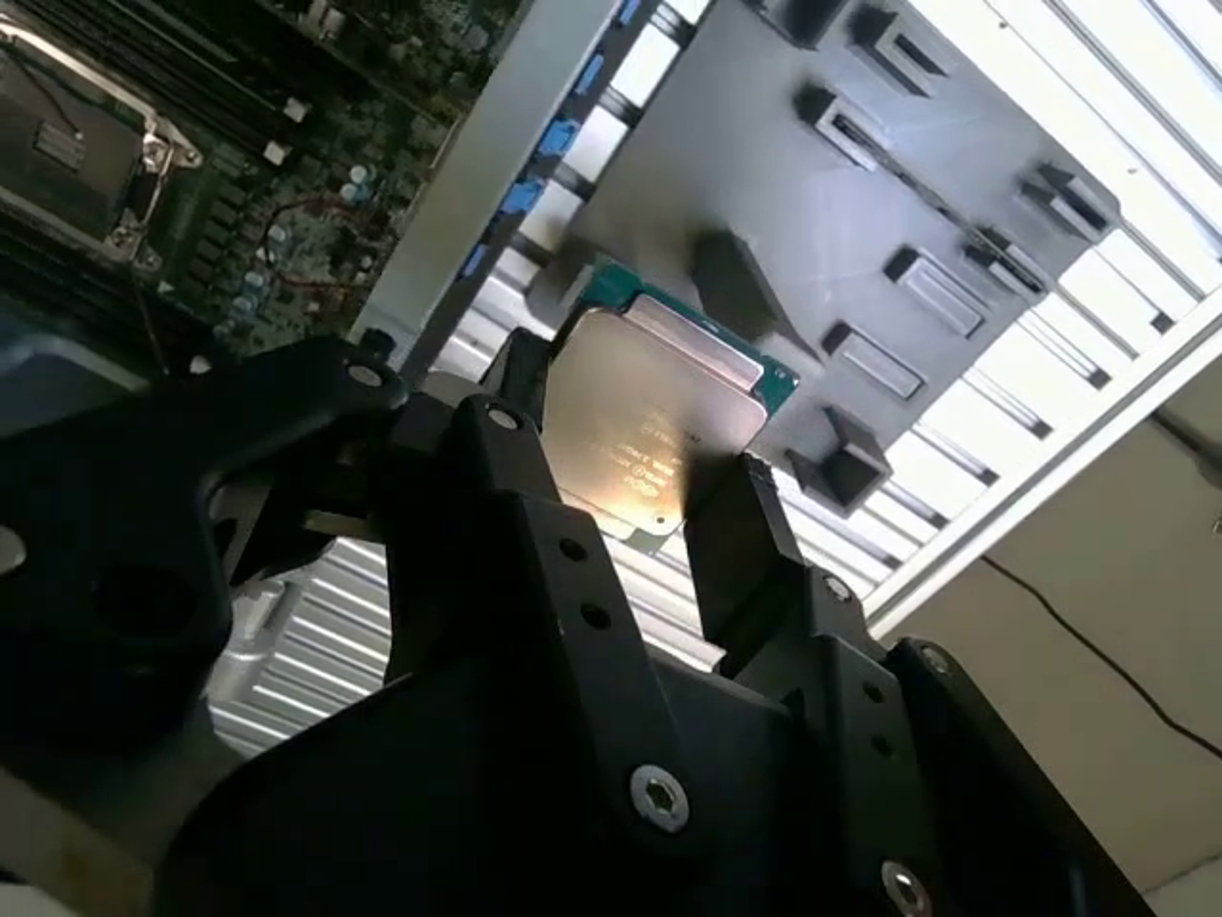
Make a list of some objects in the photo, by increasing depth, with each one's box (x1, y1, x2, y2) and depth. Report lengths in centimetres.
1. green circuit board: [0, 0, 525, 355]; 32.0 cm
2. gray plastic tray: [573, 0, 1115, 460]; 36.2 cm

